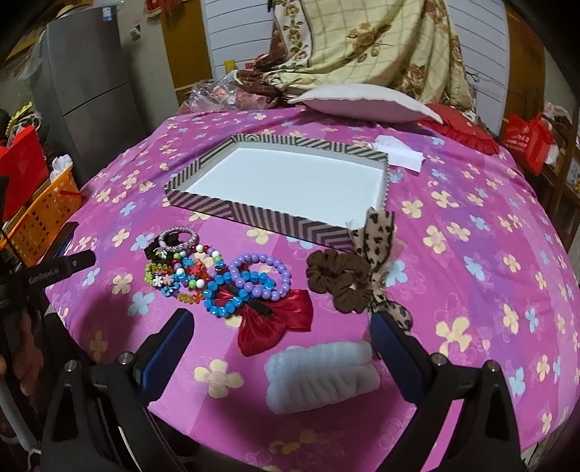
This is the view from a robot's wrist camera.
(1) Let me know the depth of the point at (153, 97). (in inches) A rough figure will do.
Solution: Approx. 49in
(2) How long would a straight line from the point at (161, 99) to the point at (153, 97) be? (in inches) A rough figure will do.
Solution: Approx. 4in
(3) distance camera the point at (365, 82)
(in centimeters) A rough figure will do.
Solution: Approx. 65cm
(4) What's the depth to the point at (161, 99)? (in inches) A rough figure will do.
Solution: Approx. 49in
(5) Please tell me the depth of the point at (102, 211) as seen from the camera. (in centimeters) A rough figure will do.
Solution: Approx. 38cm
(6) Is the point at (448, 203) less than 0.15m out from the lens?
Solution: No
